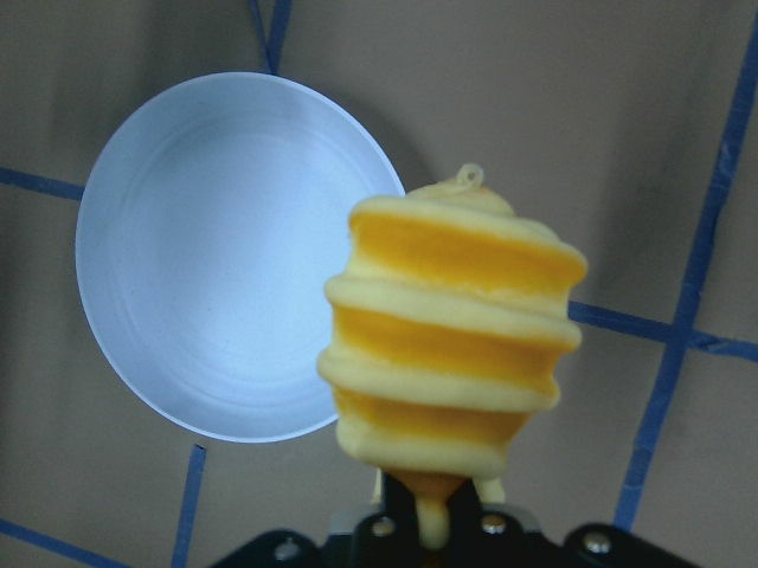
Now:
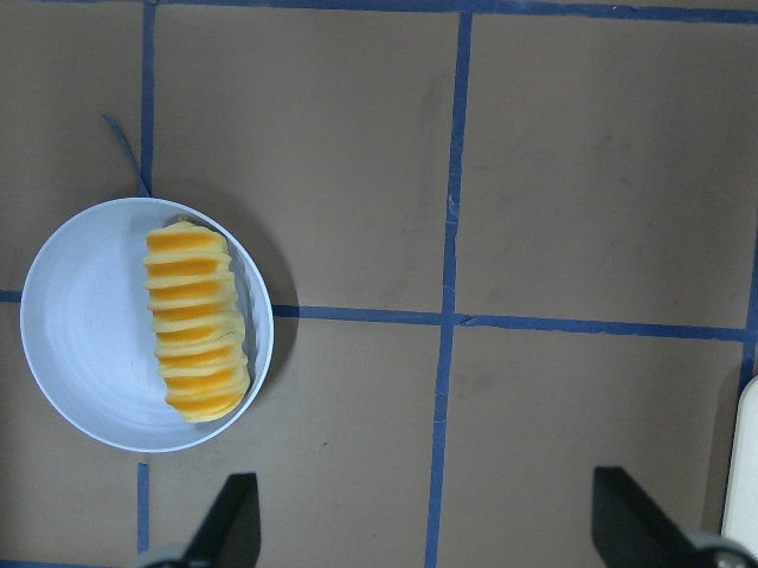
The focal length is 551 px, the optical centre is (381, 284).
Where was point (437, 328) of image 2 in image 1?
[659, 346]
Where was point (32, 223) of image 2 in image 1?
[118, 101]
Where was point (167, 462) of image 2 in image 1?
[231, 453]
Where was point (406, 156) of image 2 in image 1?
[668, 73]
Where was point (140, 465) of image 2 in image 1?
[195, 448]
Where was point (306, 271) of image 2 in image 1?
hidden
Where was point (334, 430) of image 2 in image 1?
hidden
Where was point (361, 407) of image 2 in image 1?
[515, 439]
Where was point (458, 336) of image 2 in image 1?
[691, 365]
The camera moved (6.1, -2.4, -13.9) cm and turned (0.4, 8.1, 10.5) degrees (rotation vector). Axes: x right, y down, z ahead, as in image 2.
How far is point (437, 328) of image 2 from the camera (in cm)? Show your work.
Match in image 1: (659, 346)
Lens distortion: small
Without the rotation = (659, 346) rotated by (-0.4, -8.1, -10.5) degrees = (574, 304)
Shift in x = 574 − 437 = 137 px
Pixels from centre = 574 − 381 = 193 px
Depth = (focal length × move right − pixels from centre × move ahead) / shift = (551 × 6.1 − 193 × (-13.9)) / 137 = (3361.1 − (-2682.7)) / 137 = 6043.8 / 137 = 44.1 cm
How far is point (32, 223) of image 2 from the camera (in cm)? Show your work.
Match in image 1: (118, 101)
Lens distortion: small
Without the rotation = (118, 101) rotated by (-0.4, -8.1, -10.5) degrees = (-17, 152)
Shift in y = 152 − 223 = -71 px
Pixels from centre = 152 − 284 = -132 px
Depth = (focal length × move down − pixels from centre × move ahead) / shift = (551 × (-2.4) − (-132) × (-13.9)) / (-71) = (-1322.4 − 1834.8) / (-71) = -3157.2 / (-71) = 44.5 cm
